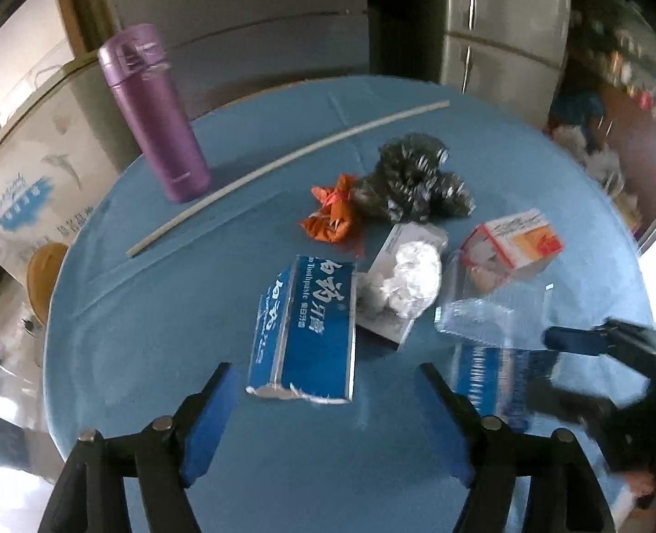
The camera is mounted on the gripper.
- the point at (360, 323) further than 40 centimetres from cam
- no
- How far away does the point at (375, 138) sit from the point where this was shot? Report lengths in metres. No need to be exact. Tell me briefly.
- The point at (375, 138) lies at roughly 0.35 metres from the camera.
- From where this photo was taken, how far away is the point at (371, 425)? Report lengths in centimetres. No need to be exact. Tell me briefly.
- From the viewpoint of this photo, the point at (371, 425) is 16 centimetres away.
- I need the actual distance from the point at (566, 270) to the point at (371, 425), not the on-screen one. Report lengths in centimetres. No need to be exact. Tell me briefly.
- distance from the point at (566, 270) to the point at (371, 425) is roughly 25 centimetres
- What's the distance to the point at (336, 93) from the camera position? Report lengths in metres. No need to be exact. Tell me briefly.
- From where the picture was taken, the point at (336, 93) is about 0.47 metres away.
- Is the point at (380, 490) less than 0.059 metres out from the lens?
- no
